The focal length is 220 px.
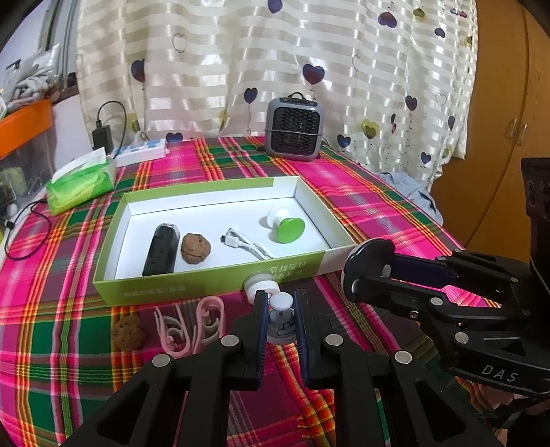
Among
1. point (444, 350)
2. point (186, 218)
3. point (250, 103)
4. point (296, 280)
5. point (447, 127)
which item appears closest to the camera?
point (444, 350)

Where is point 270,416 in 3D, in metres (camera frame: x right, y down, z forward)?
(-0.004, 0.126, 0.107)

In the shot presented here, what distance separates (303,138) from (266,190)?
0.641ft

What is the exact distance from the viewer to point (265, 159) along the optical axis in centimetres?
46.0

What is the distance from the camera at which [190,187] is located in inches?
10.57

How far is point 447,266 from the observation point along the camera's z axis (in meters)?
0.118

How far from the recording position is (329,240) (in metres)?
0.251

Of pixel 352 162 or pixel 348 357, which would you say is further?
pixel 352 162

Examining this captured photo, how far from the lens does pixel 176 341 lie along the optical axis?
135mm

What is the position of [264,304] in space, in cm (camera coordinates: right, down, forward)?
(-0.5, 3.9, 10.2)

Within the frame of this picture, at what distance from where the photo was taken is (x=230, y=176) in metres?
0.375

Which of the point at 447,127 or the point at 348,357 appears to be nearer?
the point at 348,357

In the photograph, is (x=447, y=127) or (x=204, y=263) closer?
(x=204, y=263)

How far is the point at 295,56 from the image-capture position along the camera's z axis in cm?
49.2

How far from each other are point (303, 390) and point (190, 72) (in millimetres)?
602

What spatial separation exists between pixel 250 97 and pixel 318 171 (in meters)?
0.279

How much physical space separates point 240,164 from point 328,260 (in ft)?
0.946

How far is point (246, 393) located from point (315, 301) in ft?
0.335

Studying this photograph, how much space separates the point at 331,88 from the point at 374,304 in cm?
62.4

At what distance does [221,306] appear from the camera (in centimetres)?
16.0

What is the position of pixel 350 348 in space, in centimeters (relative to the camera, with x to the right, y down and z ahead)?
(2.7, 4.5, 6.9)

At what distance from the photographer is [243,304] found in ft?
0.593

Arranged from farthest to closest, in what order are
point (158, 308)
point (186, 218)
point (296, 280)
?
1. point (186, 218)
2. point (296, 280)
3. point (158, 308)
